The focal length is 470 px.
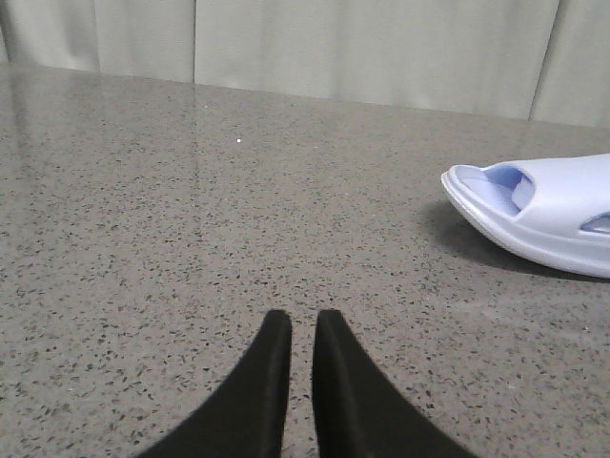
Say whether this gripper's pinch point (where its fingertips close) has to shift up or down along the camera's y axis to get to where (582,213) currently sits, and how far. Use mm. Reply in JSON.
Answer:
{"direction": "up", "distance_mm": 31}

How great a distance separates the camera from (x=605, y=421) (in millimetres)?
193

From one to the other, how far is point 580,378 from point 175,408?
176mm

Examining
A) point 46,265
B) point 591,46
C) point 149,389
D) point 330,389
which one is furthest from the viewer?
point 591,46

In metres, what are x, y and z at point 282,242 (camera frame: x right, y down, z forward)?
(-0.014, 0.020, 0.289)

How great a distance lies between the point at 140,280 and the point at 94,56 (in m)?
0.45

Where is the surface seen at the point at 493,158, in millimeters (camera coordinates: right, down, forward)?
(184, -50, 463)

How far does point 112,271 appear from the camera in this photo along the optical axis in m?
0.25

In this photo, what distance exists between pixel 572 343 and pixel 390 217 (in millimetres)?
136

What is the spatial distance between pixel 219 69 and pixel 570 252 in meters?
0.46

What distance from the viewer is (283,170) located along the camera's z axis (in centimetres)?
39.0

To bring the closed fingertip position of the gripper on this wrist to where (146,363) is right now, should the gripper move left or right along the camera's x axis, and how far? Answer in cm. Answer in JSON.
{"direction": "left", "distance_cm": 6.6}

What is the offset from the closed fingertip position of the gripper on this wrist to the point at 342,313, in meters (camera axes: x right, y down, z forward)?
(0.019, 0.019, 0.120)

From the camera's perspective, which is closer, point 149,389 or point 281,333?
point 281,333

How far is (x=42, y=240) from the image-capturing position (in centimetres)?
26.7

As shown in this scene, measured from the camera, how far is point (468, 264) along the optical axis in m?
0.29

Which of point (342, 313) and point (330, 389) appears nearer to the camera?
point (330, 389)

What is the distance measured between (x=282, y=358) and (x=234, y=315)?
144 millimetres

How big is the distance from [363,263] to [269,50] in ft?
1.28

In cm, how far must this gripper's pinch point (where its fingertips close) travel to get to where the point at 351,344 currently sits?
2.5

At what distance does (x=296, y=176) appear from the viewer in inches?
14.93

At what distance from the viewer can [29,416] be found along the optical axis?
170 millimetres

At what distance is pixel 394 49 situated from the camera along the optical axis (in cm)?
58.1

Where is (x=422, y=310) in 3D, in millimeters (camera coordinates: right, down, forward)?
(61, 52, 244)

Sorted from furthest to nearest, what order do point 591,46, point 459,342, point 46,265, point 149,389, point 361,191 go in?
point 591,46 > point 361,191 > point 46,265 > point 459,342 > point 149,389

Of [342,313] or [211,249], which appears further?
[211,249]

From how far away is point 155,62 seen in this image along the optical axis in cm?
59.2
